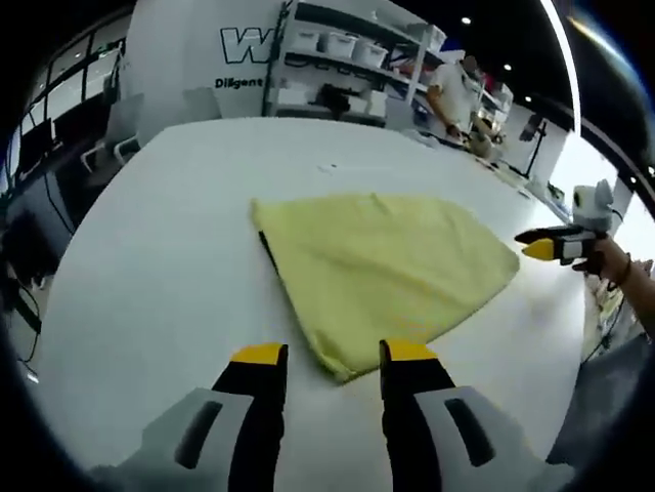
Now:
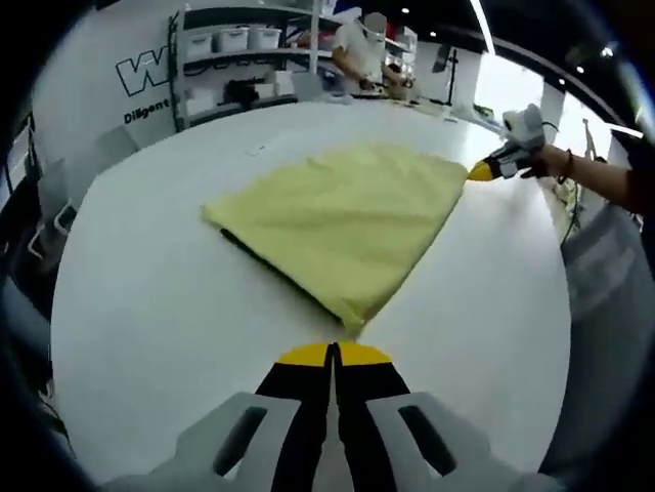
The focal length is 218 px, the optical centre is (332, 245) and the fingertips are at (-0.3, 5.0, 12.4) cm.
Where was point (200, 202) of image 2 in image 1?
[252, 196]
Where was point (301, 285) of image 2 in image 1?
[301, 324]
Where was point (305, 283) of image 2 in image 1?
[305, 324]
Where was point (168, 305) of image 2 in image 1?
[178, 282]
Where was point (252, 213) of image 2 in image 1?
[294, 229]
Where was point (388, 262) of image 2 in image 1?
[402, 335]
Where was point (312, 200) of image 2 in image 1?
[357, 239]
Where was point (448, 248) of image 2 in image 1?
[468, 340]
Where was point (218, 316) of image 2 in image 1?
[220, 315]
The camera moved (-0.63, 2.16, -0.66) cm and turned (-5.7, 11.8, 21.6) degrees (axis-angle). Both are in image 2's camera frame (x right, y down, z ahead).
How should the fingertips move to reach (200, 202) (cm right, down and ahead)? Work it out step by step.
Match in image 1: (252, 196)
Lens distortion: too large to triangulate
Depth by eye ≈ 25.0 cm
Right of the camera ≈ -17.8 cm
Down from the camera ≈ -5.8 cm
From the fingertips = (right, down, depth) − fingertips = (-17.8, -5.8, 25.0) − (-0.3, 5.0, 12.4) = (-17.5, -10.8, 12.6) cm
Between the fingers? no
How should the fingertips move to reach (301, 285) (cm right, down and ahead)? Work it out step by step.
Match in image 1: (301, 324)
Lens distortion: too large to triangulate
Depth by eye ≈ 15.9 cm
Right of the camera = (x − centre x) × depth / focal length = (301 − 332) × 15.9 / 218 = -2.3 cm
Down from the camera = (y − centre y) × depth / focal length = (285 − 245) × 15.9 / 218 = 2.9 cm
From the fingertips = (right, down, depth) − fingertips = (-2.3, 2.9, 15.9) − (-0.3, 5.0, 12.4) = (-2.0, -2.1, 3.5) cm
Between the fingers? no
